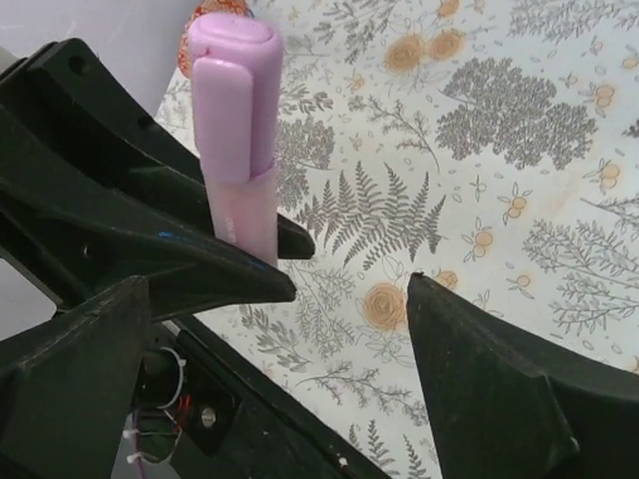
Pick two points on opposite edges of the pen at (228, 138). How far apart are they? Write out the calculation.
Real span ≈ 2.3 cm
Opposite edges: (194, 138), (275, 140)
Apparent span = √((275 - 194)² + (140 - 138)²) = 81 px
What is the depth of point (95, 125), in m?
0.18
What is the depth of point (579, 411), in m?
0.06
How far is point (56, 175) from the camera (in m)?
0.17
